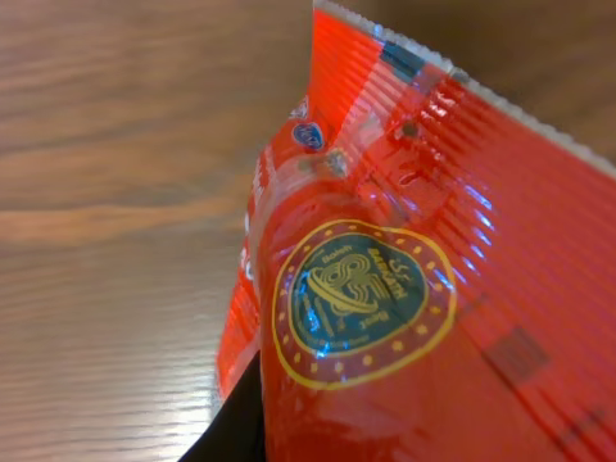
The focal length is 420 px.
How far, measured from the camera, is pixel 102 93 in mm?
192

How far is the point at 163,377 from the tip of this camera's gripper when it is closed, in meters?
0.114

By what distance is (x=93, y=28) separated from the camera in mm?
194

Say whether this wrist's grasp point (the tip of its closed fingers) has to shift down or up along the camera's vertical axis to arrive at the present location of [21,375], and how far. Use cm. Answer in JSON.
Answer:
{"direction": "down", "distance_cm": 3.1}

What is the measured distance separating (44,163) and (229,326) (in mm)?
115

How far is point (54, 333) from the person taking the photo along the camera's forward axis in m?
0.189

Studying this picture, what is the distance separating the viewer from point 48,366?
7.44 inches

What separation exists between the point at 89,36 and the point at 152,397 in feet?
0.551

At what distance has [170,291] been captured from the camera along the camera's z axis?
185 mm

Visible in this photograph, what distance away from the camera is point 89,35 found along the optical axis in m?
0.194

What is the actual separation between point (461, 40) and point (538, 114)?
1.81 inches

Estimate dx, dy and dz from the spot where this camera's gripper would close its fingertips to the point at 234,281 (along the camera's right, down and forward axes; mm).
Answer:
(-33, -12, 88)

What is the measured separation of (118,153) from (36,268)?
0.214 feet

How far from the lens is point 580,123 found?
6.79 inches

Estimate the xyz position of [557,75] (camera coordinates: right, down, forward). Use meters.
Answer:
(0.106, -0.066, 0.174)

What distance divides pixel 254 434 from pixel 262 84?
0.159m

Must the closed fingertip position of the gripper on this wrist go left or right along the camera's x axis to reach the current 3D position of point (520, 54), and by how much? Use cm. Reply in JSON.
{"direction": "right", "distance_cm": 9.0}

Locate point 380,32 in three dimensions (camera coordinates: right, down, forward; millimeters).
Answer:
(32, -87, 181)

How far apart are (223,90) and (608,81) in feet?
0.543

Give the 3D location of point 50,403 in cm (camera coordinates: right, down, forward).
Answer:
(-11.6, 7.8, 18.8)

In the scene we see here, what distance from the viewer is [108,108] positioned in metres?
0.192

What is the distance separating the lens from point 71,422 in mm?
187
